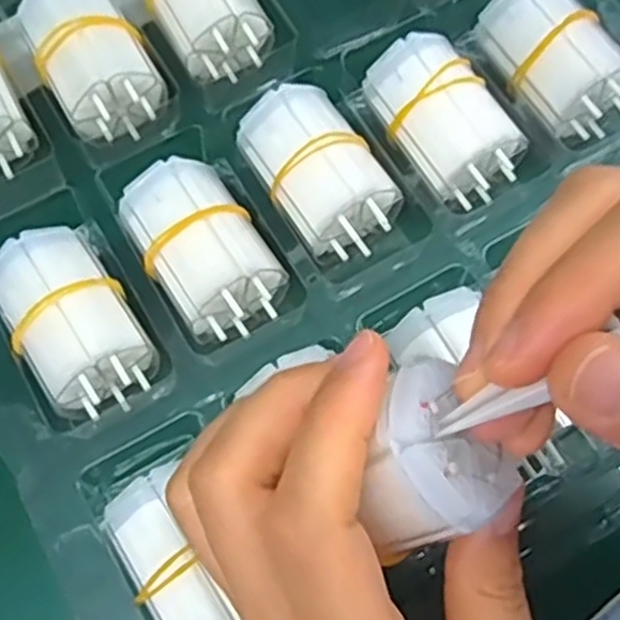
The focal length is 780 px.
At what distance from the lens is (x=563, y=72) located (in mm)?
293

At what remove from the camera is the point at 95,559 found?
0.768ft

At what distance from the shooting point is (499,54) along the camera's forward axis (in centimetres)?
30.8

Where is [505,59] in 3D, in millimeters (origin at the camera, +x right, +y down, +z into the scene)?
(76, -96, 306)

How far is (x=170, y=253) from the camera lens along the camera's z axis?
0.867ft

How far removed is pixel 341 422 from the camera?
0.156m

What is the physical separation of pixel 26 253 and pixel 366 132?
130 millimetres

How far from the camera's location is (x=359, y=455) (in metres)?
0.156

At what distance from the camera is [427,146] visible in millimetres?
288

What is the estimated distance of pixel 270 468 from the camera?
16.7 cm

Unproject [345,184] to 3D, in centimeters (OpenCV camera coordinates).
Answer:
(1.3, -4.3, 27.5)

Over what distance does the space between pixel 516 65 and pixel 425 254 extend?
0.079m

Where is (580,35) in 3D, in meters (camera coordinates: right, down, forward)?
(0.100, -0.100, 0.292)

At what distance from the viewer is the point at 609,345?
0.134m
